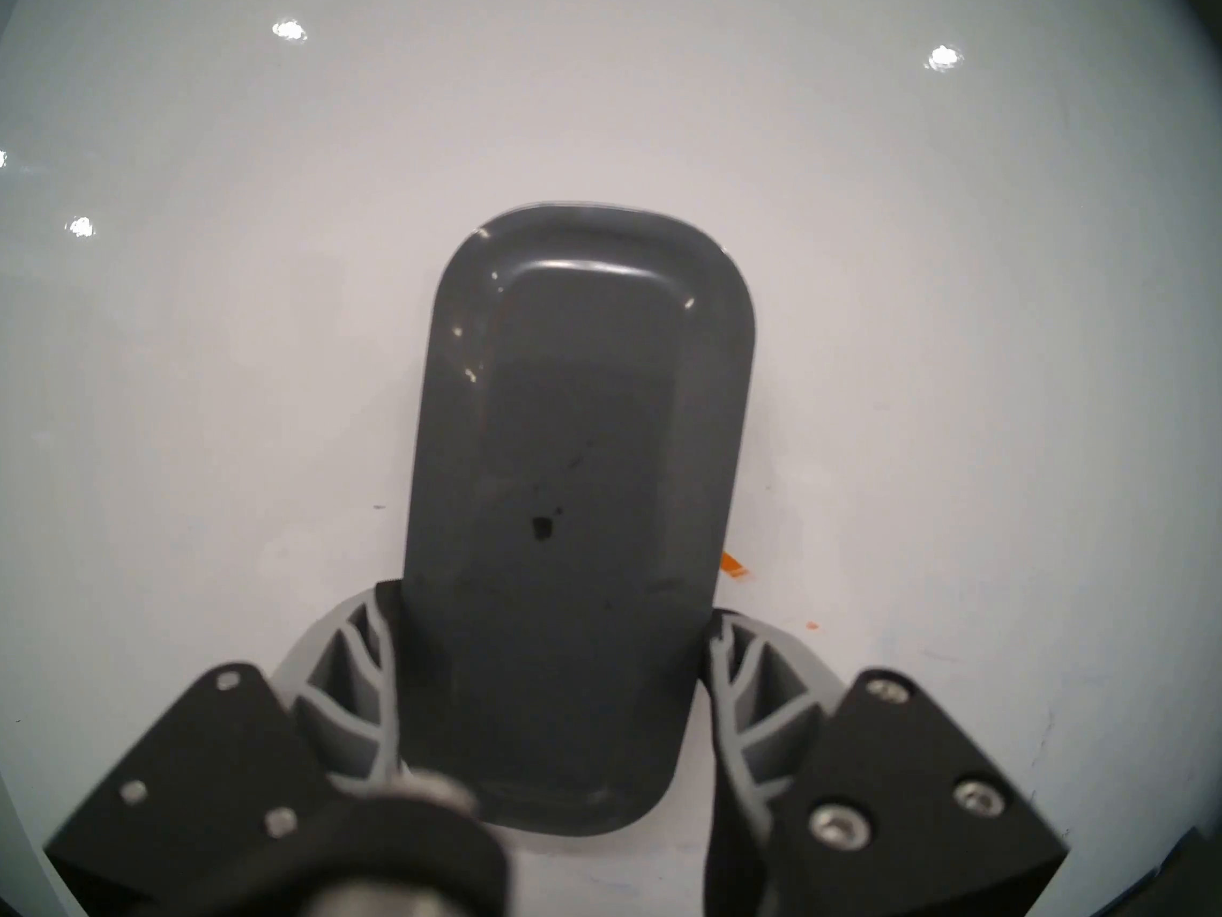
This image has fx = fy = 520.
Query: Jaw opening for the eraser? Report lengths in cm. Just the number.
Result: 6.0
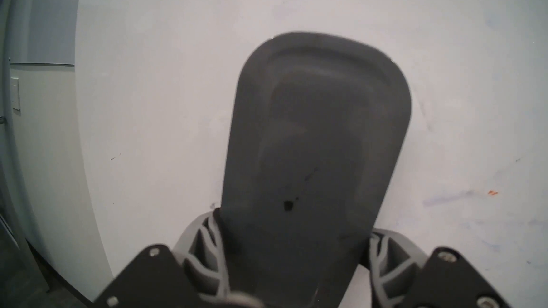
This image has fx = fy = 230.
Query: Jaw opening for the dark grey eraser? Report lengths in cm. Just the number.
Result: 6.5
